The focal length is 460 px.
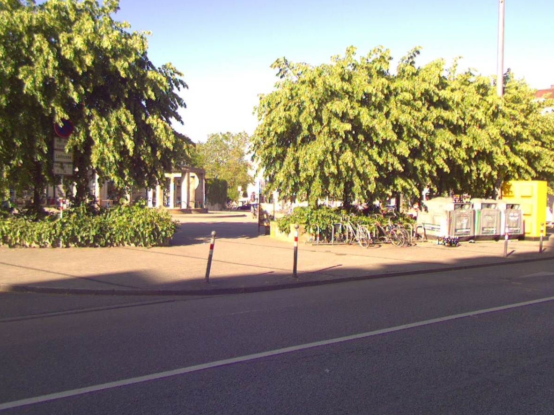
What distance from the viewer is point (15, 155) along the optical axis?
1165 cm

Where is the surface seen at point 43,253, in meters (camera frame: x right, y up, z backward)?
(-5.85, -1.11, -11.10)

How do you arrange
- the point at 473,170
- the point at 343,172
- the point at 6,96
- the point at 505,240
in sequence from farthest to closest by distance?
the point at 473,170 → the point at 505,240 → the point at 343,172 → the point at 6,96

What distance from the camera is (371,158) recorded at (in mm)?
17190

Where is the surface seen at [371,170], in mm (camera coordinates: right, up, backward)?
(3154, 1228, -15981)

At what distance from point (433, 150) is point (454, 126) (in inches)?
57.6

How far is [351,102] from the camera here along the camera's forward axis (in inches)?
641

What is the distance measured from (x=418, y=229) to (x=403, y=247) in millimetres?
3224

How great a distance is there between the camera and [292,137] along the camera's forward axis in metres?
16.8

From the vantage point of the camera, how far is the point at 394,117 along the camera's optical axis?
17403 mm

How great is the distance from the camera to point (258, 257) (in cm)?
1183

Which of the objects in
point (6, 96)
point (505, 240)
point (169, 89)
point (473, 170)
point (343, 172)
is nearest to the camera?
point (6, 96)

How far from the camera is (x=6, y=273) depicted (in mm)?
8465

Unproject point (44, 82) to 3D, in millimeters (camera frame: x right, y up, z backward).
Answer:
(-6480, 3348, -12185)

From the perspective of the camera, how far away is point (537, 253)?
585 inches

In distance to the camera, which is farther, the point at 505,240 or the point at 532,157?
the point at 532,157

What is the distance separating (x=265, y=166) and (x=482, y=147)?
9082 millimetres

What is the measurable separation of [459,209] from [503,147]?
527 centimetres

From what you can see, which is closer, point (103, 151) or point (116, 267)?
point (116, 267)

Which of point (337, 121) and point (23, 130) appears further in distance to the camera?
point (337, 121)

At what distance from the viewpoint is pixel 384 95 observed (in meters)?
17.5

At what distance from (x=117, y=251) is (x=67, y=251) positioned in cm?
129

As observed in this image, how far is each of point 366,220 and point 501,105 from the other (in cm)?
773
